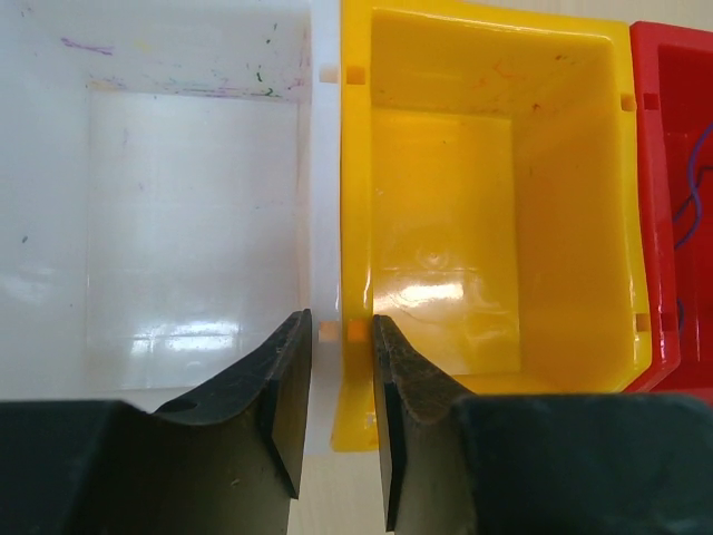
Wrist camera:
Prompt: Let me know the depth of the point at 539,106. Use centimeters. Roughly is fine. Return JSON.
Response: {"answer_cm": 21}

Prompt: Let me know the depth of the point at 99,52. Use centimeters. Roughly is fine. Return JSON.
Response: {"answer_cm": 18}

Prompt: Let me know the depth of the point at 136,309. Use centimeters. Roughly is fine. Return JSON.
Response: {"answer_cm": 21}

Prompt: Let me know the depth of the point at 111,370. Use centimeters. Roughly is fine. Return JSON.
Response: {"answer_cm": 20}

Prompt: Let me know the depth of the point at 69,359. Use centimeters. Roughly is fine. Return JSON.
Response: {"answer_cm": 19}

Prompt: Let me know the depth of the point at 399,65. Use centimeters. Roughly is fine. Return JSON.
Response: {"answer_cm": 19}

